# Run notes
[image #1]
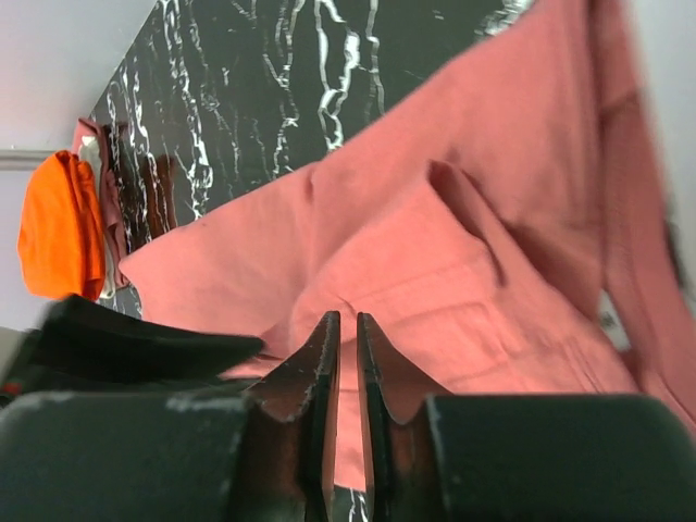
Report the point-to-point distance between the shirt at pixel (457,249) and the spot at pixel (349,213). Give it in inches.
around 3.4 inches
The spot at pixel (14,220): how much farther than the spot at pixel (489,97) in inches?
around 23.2 inches
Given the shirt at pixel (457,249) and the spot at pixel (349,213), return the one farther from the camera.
the spot at pixel (349,213)
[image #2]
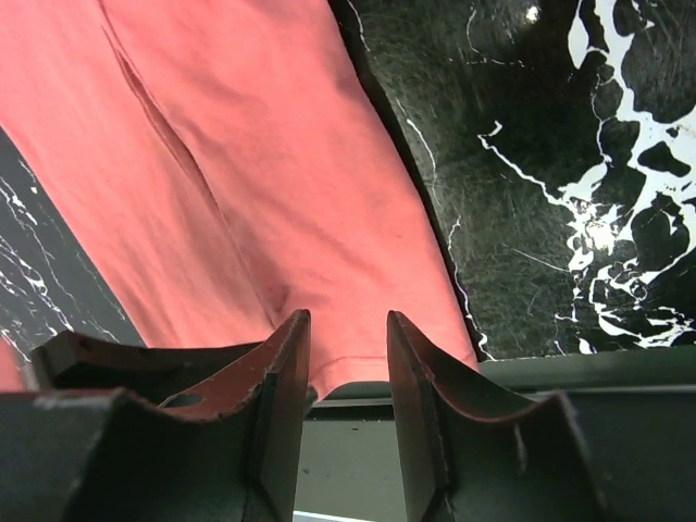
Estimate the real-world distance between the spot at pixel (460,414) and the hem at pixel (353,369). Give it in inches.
around 8.4 inches
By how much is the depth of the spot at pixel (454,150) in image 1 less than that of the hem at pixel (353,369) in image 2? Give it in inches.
2.6 inches
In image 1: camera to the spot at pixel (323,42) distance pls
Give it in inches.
around 11.0 inches
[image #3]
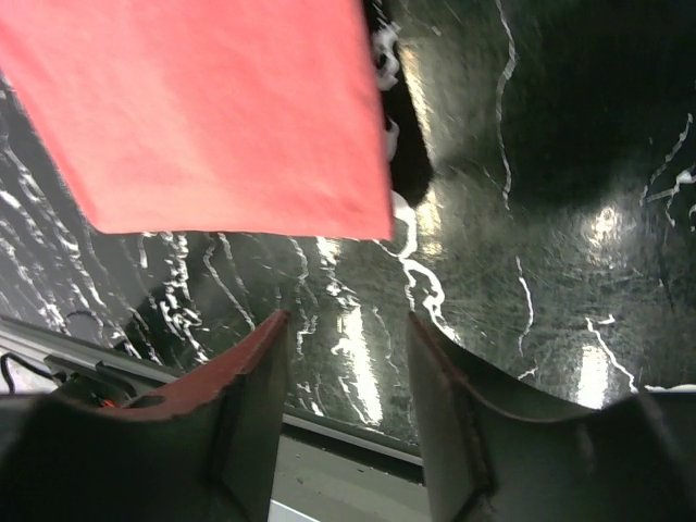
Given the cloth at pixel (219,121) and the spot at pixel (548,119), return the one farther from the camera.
the cloth at pixel (219,121)
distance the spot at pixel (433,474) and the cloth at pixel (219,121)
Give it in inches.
around 6.5 inches
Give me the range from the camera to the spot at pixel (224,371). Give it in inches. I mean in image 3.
around 3.7 inches
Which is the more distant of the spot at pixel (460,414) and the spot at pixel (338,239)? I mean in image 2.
the spot at pixel (338,239)
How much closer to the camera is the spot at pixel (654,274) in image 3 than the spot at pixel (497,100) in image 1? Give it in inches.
1.1 inches
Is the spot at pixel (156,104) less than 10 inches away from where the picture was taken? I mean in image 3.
yes
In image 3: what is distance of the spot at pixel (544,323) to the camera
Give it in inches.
around 7.5 inches
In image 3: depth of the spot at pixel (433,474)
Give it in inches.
around 4.1 inches
